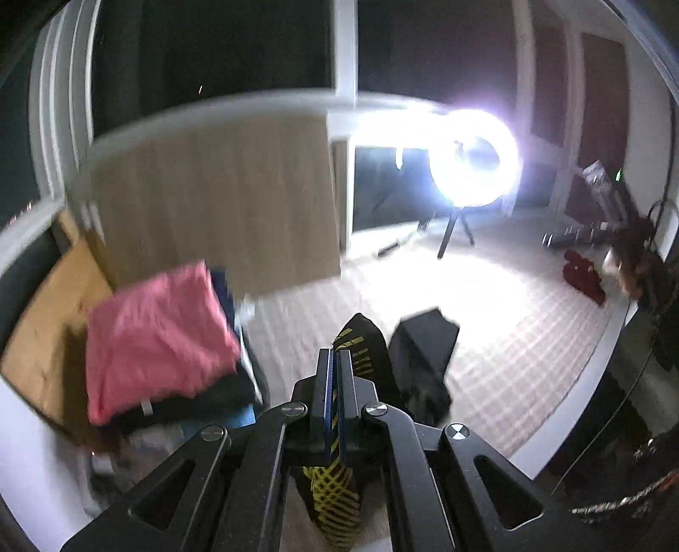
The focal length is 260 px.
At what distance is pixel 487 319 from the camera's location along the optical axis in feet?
1.802

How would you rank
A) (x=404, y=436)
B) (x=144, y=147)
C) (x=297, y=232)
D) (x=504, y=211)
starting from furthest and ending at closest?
(x=504, y=211) > (x=297, y=232) > (x=144, y=147) > (x=404, y=436)

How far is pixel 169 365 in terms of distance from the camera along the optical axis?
0.262m

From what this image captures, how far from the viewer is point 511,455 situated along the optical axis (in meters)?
0.291

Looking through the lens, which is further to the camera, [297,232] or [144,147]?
[297,232]

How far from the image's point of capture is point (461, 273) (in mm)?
696

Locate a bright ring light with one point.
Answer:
(473, 157)

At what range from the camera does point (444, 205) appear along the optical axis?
87.9 centimetres

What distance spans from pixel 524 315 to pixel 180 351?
744mm

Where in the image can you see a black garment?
(418, 353)

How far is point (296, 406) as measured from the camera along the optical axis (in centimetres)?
7.7

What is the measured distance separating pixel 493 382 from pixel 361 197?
0.603 metres

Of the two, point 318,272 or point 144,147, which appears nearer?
point 144,147

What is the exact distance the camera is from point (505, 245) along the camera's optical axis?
2.755 ft

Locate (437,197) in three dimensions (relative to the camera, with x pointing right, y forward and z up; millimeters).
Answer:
(366, 848, 319)

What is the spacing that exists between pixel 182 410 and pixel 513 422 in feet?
1.732

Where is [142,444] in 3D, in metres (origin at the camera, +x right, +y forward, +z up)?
(-0.301, 0.264, -0.248)

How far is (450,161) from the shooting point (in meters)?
0.654

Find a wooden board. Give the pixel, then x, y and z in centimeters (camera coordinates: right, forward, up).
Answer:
[211, 200], at (-25.2, 46.7, 17.4)

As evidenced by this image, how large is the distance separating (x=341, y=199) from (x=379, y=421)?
25.87 inches

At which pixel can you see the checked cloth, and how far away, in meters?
(522,336), 0.497 meters
